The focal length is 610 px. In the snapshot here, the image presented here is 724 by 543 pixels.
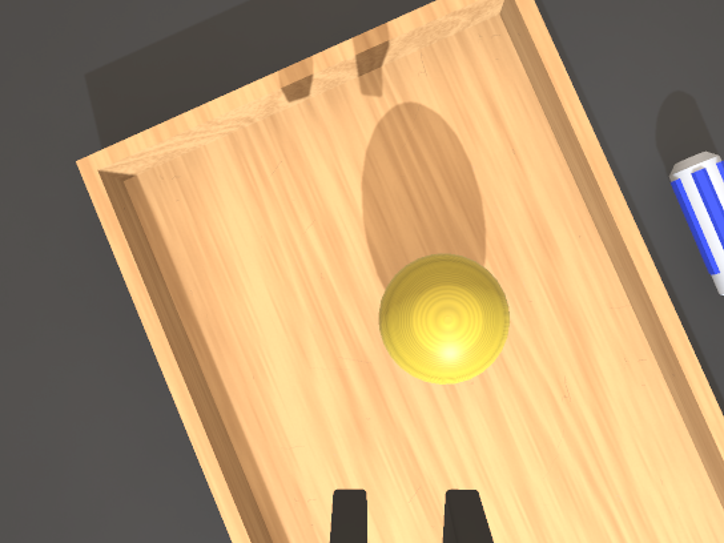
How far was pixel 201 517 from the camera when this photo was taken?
210 mm

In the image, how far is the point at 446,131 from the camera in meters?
0.208

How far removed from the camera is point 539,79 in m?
0.198

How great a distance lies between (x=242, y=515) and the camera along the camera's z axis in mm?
190

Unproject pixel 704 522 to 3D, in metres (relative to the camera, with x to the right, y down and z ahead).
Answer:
(0.113, 0.083, 0.196)

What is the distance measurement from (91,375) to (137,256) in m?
0.050

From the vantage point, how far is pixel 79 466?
0.214 meters

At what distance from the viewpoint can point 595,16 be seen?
210mm

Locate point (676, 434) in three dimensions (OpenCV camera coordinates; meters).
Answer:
(0.104, 0.054, 0.198)

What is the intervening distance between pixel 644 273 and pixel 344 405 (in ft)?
0.345

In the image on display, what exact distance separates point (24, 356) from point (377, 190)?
0.452ft

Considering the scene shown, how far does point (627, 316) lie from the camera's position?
7.91 inches

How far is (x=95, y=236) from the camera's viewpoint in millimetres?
218

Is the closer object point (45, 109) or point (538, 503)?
point (538, 503)

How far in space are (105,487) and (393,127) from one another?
6.32 inches
